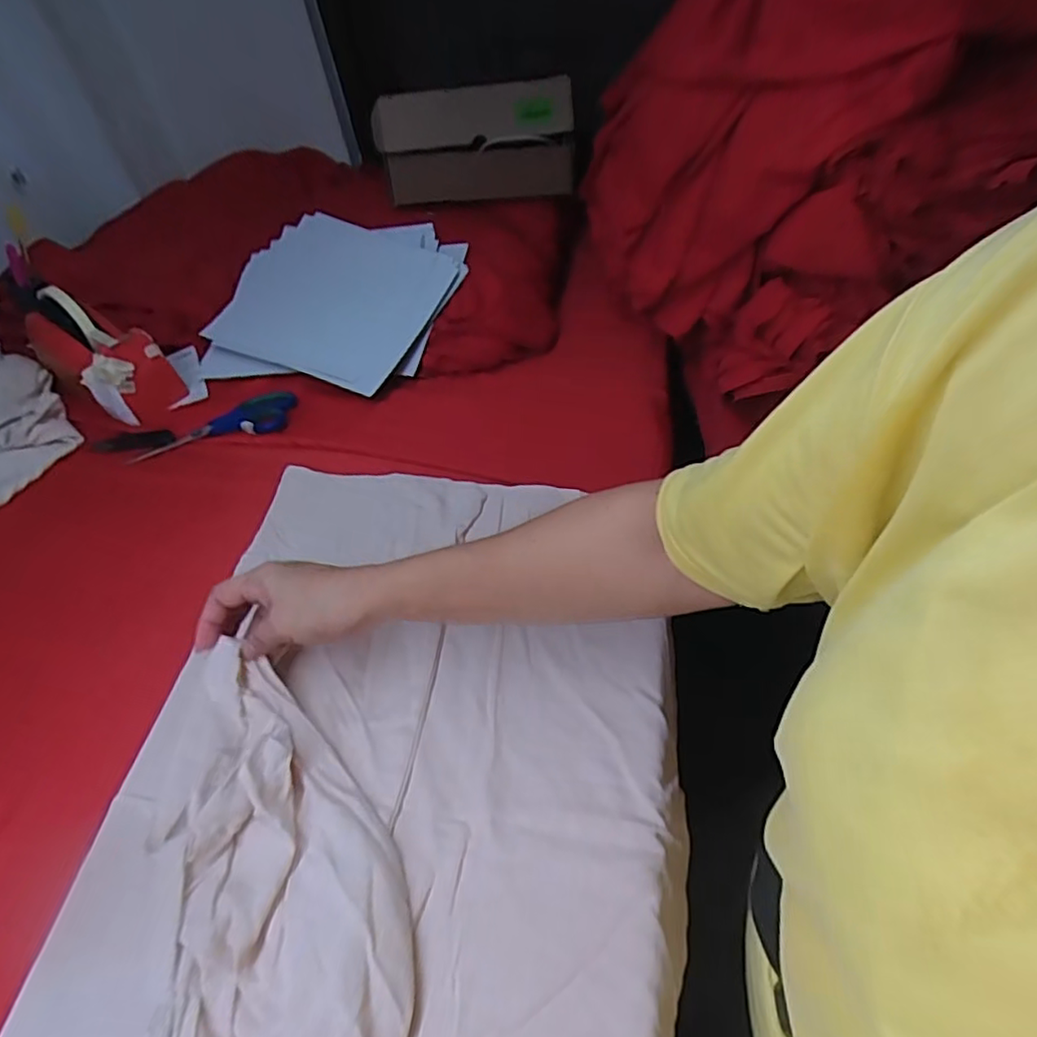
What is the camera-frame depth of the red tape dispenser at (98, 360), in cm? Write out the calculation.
Edges: (34, 295), (180, 403)
Real size parallel to the image plane ≈ 21.4 cm
Apparent size = √((180 - 34)² + (403 - 295)²) = 182 px
Focal length ≈ 630 px
Distance from the camera = focal length × real size / apparent size = 630 × 21.4 / 182 = 74.1 cm
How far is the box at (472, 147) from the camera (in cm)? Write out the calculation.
Edges: (374, 145), (573, 123)
Real size parallel to the image plane ≈ 28.7 cm
Apparent size = √((573 - 374)² + (145 - 123)²) = 200 px
Distance from the camera = focal length × real size / apparent size = 630 × 28.7 / 200 = 90.4 cm
